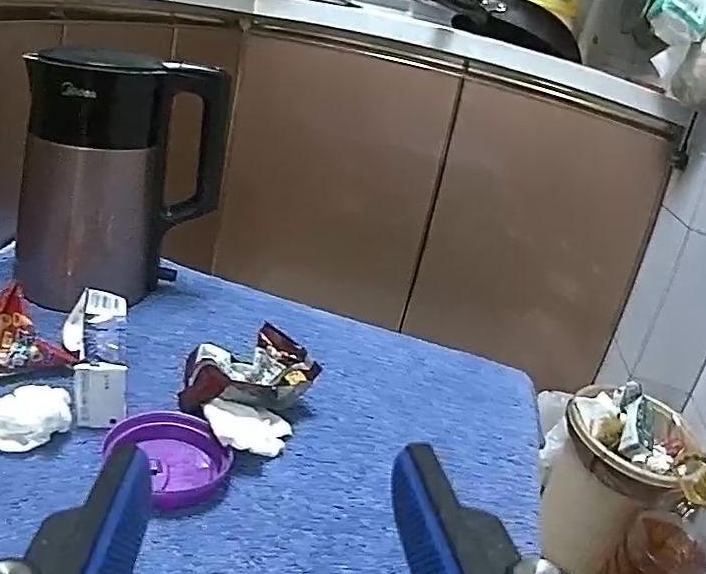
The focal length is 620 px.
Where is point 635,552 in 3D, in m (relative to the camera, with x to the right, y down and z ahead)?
(0.426, 0.381, 0.776)

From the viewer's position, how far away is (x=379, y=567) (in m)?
0.350

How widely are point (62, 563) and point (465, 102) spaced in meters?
1.170

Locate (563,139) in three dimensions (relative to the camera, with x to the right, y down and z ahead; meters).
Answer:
(0.415, -0.284, 1.128)

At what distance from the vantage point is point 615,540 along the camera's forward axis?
34.60 inches

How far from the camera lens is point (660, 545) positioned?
30.54 inches

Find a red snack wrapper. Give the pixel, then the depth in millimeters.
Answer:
(7, 339), 426 millimeters

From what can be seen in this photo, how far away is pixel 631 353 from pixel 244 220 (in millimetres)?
859

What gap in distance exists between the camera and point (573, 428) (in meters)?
0.933

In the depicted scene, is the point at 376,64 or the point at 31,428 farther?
the point at 376,64

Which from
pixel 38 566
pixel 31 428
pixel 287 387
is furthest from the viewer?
pixel 287 387

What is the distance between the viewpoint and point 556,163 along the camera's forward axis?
1.148 m

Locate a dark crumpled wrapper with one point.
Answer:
(252, 374)

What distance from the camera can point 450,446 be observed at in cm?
48.7

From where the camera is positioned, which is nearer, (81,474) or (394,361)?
(81,474)

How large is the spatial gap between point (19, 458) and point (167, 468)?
102mm

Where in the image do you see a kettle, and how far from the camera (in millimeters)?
(107, 184), 516 millimeters

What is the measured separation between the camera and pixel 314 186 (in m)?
1.267

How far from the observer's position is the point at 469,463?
0.469m

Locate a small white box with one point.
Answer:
[99, 394]

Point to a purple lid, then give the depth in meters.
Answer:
[169,459], 0.399 meters

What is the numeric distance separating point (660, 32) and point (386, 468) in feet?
3.002
